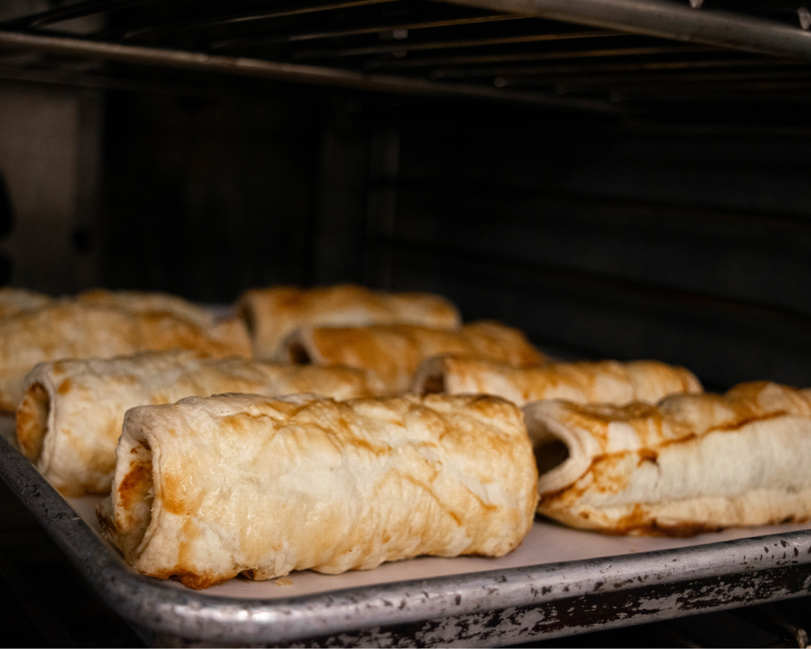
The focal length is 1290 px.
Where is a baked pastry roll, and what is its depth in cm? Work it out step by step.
Position in the image: (315, 483)
Opposite edges: (101, 505), (536, 473)
Span in pixels = √((536 - 101)² + (505 - 473)²) = 436 px
Physical span ≈ 12.5 cm
Distance = focal length × physical span / span in pixels = 1290 × 12.5 / 436 = 37.0 cm
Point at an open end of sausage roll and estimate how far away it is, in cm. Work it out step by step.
Position in the image: (130, 497)
Opposite edges: (124, 555), (140, 439)
Span in pixels = √((140 - 124)² + (555 - 439)²) = 117 px
Physical span ≈ 3.3 cm
Distance = focal length × physical span / span in pixels = 1290 × 3.3 / 117 = 36.4 cm
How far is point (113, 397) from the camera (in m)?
0.43
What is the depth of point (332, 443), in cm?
37.8
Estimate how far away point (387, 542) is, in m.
0.38
